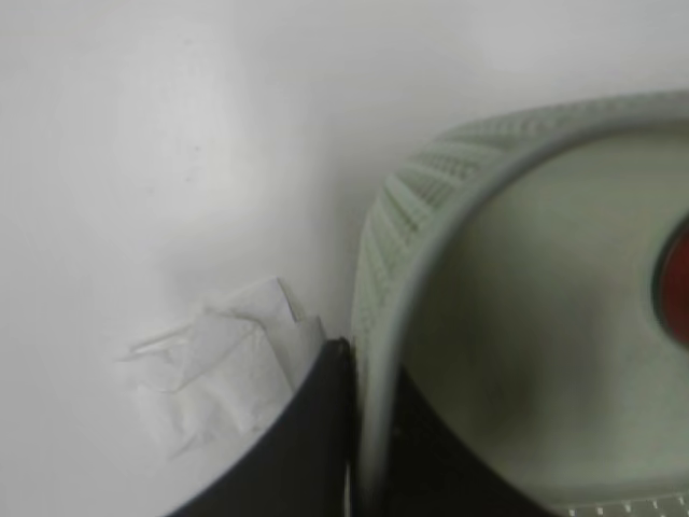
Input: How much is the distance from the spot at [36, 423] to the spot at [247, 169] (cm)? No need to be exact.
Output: 12 cm
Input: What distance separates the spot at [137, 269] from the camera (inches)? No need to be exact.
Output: 7 in
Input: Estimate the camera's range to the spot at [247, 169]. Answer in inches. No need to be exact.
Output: 7 in
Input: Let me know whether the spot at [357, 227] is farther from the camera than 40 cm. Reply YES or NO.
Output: NO
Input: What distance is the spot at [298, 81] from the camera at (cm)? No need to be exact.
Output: 18 cm
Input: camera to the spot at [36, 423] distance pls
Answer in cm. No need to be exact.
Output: 20 cm
